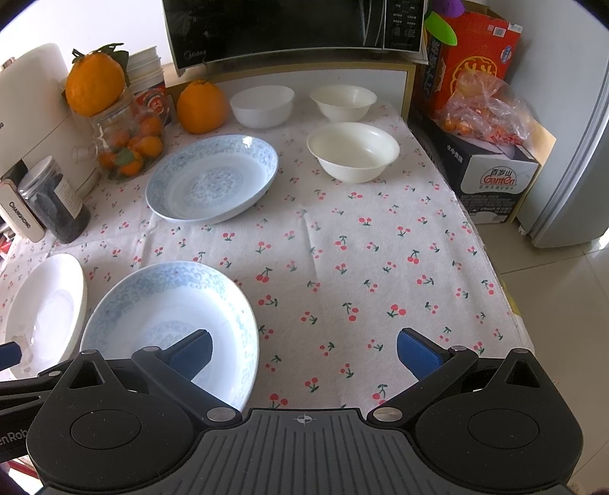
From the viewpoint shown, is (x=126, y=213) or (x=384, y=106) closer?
(x=126, y=213)

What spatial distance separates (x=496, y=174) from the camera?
22.35 inches

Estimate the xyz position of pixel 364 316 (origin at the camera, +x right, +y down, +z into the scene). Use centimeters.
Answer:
(5.4, 4.8, 24.9)

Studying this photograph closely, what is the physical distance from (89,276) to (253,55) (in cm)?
43.6

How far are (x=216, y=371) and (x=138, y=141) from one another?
38.4 centimetres

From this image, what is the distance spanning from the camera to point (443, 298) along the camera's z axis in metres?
0.254

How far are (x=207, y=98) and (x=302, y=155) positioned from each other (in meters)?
0.202

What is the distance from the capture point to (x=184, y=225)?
1.063 ft

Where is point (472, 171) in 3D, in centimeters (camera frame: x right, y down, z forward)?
(39.6, -21.7, 56.3)

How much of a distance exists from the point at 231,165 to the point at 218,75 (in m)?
0.249

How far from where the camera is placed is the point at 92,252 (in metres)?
0.307

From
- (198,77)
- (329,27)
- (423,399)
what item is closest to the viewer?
(423,399)

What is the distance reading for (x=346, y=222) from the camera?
1.032ft

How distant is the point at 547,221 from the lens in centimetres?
56.2

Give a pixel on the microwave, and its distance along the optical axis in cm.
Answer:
(293, 27), 36.3 cm

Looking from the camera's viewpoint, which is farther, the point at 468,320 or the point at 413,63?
the point at 413,63

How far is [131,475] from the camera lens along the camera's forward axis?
0.033 metres

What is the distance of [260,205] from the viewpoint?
337 mm
